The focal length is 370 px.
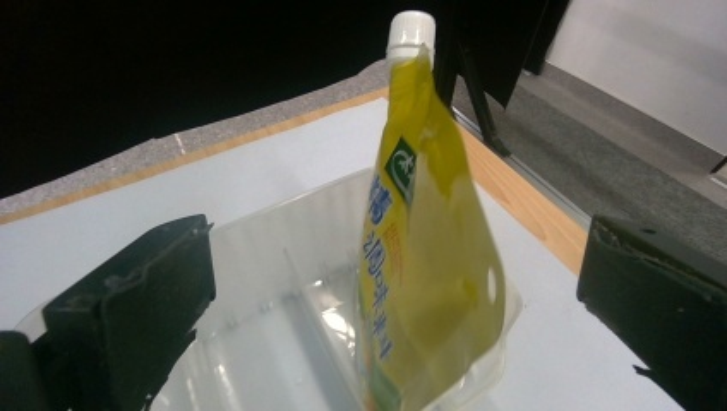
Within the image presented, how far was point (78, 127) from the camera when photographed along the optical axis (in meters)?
1.025

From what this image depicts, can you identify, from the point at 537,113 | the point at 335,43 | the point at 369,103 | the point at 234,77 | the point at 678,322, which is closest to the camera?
the point at 678,322

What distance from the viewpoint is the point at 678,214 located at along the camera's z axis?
1151 mm

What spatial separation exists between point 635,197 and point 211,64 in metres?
1.389

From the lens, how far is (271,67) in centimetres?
120.5

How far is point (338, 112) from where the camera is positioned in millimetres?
448

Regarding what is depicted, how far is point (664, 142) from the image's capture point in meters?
1.333

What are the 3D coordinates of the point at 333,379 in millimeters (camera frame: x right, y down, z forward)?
(-20, 119, 252)

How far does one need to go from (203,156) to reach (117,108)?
2.766ft

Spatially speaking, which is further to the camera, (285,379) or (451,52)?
(451,52)

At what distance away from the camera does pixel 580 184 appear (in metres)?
1.244

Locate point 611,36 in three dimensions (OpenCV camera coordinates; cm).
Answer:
(89.7, -60.8, 133.5)

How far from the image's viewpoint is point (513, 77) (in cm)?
119.5

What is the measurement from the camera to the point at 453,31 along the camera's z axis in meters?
1.265

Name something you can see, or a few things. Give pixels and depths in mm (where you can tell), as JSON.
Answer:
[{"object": "tub", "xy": [259, 283], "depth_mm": 264}, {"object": "pouch", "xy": [429, 257]}]

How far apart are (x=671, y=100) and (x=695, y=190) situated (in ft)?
1.054

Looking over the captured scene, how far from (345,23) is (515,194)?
104.4 centimetres

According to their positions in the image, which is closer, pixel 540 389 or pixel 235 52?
pixel 540 389
